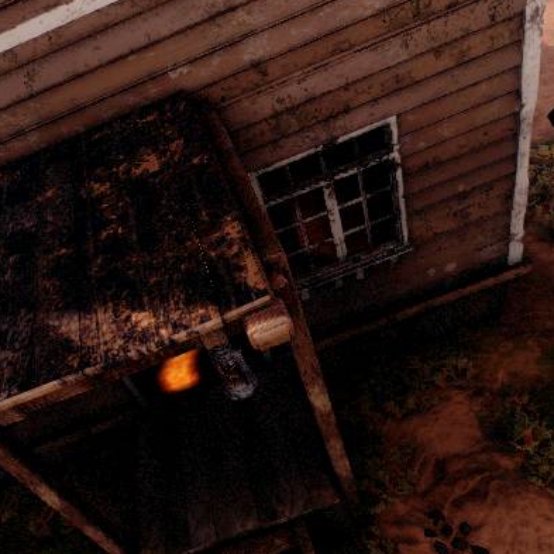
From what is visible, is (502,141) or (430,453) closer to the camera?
(502,141)

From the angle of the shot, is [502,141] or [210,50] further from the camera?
[502,141]

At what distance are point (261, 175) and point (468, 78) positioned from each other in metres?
2.00

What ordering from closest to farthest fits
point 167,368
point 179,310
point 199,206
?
1. point 179,310
2. point 199,206
3. point 167,368

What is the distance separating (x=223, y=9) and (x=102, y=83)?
1082mm

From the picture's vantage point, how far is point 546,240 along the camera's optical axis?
7385 mm

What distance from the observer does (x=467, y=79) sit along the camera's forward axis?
4360 mm

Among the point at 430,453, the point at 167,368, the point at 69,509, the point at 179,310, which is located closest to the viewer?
the point at 179,310

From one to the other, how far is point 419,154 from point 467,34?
102 centimetres

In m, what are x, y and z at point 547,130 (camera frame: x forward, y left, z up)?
(9.80, -5.22, 2.84)

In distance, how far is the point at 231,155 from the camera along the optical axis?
3258 mm

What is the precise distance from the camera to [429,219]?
201 inches

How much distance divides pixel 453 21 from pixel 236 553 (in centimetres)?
499

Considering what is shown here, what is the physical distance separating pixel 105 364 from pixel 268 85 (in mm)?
2786

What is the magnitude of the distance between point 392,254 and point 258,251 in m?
2.84

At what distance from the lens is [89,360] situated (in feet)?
7.11

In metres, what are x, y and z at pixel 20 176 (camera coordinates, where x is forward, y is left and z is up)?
(3.41, 2.05, 0.79)

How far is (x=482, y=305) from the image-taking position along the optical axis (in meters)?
6.30

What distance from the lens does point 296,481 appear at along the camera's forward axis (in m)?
4.32

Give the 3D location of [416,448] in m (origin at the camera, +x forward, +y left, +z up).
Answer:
(5.37, -1.57, -2.01)

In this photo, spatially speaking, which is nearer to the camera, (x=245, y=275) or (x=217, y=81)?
(x=245, y=275)

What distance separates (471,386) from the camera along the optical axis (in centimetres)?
578

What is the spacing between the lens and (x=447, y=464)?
515cm
